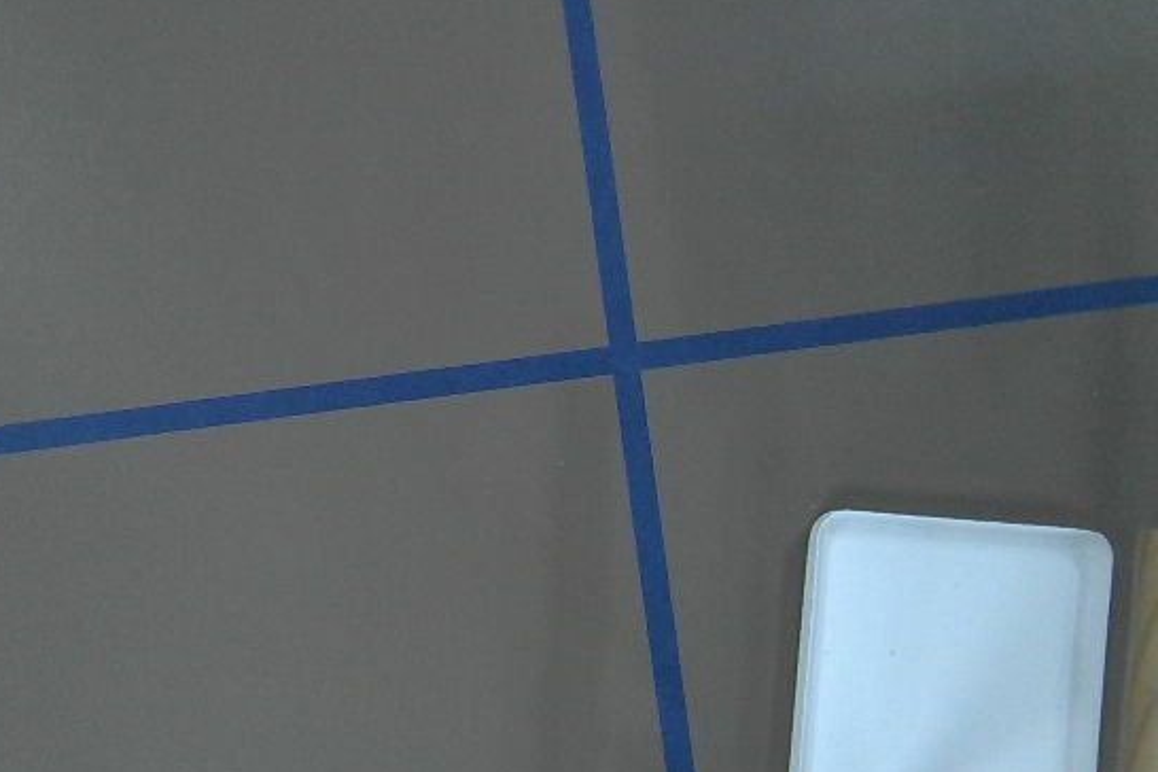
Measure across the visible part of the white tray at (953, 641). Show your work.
True size: about 11.0 cm
Edge pixels: (794, 738), (1094, 762)
Size in the image = sqrt((1094 - 794)^2 + (762 - 738)^2) = 301 px
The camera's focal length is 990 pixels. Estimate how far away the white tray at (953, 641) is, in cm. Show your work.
Depth = focal length * true size / size in the image = 990 * 11.0 / 301 = 36.2 cm
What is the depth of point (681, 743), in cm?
34.9
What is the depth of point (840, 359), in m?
0.355
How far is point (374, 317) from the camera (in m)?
0.351
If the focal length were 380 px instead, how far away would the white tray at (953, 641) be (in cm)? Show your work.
Depth = focal length * true size / size in the image = 380 * 11.0 / 301 = 13.9 cm
